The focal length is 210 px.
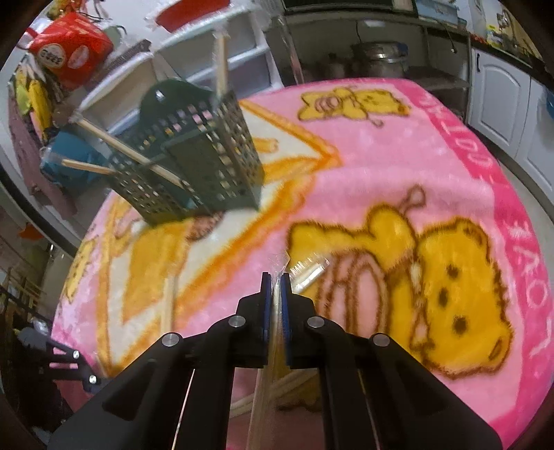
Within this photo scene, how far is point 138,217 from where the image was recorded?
0.309m

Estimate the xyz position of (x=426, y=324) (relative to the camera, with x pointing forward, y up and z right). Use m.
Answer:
(0.114, -0.070, 0.110)

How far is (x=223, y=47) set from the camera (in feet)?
0.481

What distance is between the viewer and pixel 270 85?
0.638m

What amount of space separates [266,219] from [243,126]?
103mm

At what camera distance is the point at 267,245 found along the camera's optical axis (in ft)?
0.649

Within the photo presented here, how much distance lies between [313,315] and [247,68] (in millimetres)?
744

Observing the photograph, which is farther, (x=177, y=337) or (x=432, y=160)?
(x=432, y=160)

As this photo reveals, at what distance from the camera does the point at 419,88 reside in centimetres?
32.9

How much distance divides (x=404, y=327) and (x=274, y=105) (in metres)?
0.458

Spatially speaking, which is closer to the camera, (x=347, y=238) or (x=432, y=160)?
(x=347, y=238)

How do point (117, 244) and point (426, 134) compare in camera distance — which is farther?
point (117, 244)

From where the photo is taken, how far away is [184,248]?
228 mm

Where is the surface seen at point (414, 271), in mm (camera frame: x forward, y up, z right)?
(141, -35, 111)

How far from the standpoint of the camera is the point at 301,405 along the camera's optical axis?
108 mm

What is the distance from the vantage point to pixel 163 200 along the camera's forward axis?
0.762 feet

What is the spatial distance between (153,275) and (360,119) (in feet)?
1.205
